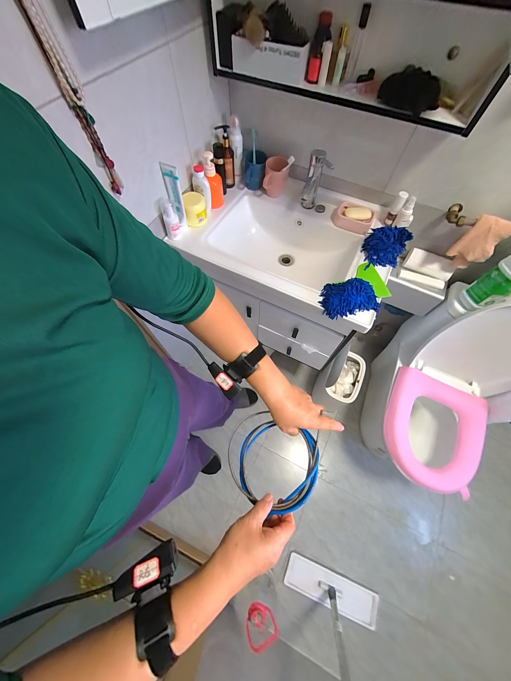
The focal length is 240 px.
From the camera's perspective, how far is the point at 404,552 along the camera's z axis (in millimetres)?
1064

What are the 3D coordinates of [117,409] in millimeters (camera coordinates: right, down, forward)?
(-126, 63, 217)

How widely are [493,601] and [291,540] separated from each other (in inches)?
32.92

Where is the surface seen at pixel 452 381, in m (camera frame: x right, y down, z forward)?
(0.793, 0.166, 0.957)

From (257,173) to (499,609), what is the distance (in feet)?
6.468

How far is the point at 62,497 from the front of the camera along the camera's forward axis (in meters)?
0.177

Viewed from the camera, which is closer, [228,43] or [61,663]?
[61,663]

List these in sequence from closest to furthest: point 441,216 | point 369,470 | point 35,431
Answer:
1. point 35,431
2. point 441,216
3. point 369,470

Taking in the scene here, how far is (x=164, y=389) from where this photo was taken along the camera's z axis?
34.2cm

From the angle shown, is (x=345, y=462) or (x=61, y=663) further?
(x=345, y=462)

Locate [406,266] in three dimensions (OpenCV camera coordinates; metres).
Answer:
(0.574, -0.283, 0.907)

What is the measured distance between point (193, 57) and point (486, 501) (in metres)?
2.045

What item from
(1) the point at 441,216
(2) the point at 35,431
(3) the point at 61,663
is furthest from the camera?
(1) the point at 441,216

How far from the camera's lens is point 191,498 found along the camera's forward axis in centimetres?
112.0

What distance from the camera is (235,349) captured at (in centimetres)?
38.2

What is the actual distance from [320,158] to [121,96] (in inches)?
22.87

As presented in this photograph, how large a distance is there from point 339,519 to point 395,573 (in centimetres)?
28.7

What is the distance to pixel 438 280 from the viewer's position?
34.30 inches

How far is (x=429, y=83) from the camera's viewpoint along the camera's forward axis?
49.7 cm

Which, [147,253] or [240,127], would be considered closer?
[147,253]

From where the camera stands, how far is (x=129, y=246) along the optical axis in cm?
24.5

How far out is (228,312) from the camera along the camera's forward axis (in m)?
0.377

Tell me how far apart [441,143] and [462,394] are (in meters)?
0.856
